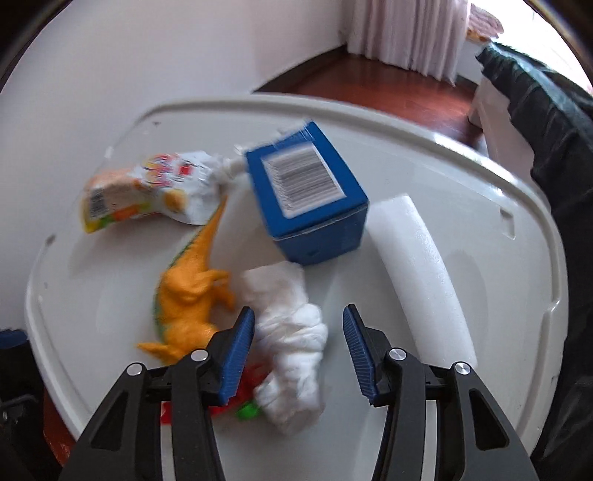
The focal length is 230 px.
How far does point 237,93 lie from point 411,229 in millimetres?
905

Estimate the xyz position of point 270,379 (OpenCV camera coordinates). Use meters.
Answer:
(-0.014, 0.059, 0.096)

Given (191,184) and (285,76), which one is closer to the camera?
(191,184)

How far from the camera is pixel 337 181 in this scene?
103 mm

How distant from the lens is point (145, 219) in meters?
0.175

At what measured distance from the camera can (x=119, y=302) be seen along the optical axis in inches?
5.59

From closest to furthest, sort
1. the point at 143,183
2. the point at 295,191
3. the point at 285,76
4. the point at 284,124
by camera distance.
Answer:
the point at 295,191, the point at 143,183, the point at 284,124, the point at 285,76

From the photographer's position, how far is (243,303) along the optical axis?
13.7cm

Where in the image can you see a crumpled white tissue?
(293, 333)

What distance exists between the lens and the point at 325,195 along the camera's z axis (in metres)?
0.101

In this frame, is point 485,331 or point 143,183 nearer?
point 485,331

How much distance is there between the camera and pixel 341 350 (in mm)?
121

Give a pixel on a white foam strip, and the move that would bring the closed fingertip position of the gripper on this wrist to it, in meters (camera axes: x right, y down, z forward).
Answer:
[423,274], offset (0.068, -0.026, -0.015)

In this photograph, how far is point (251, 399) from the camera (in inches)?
3.87

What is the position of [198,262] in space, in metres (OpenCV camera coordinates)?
(-0.056, 0.003, 0.117)

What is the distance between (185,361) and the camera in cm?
6.9

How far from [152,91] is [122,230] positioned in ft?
1.807

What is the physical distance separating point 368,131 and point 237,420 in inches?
10.31

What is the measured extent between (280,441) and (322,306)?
0.289 ft
